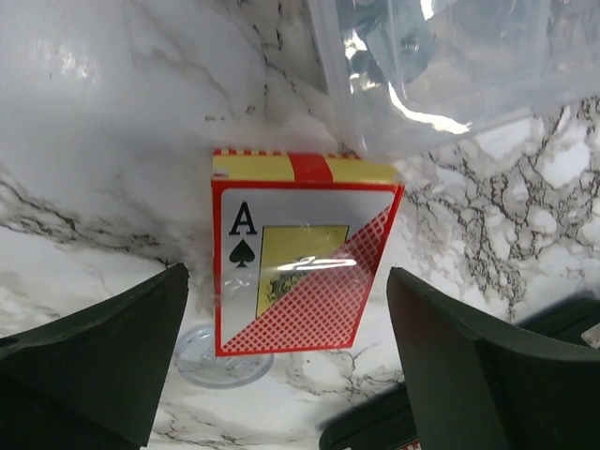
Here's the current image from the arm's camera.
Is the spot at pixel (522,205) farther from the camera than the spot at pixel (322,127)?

Yep

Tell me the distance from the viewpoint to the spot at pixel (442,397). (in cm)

9.3 cm

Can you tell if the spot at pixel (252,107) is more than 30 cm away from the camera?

Nope

